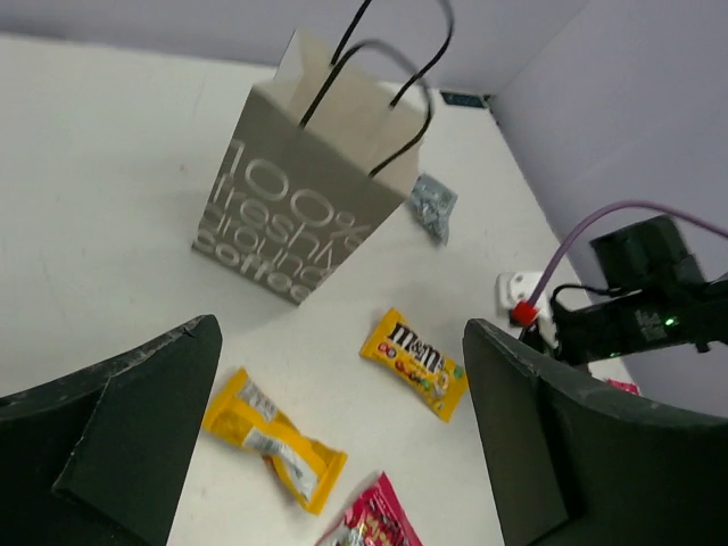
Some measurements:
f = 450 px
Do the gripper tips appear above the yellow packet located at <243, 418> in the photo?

Yes.

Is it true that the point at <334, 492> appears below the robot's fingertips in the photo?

Yes.

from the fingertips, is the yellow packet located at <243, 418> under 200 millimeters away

No.

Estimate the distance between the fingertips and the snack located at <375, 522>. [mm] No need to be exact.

337 millimeters from the fingertips.

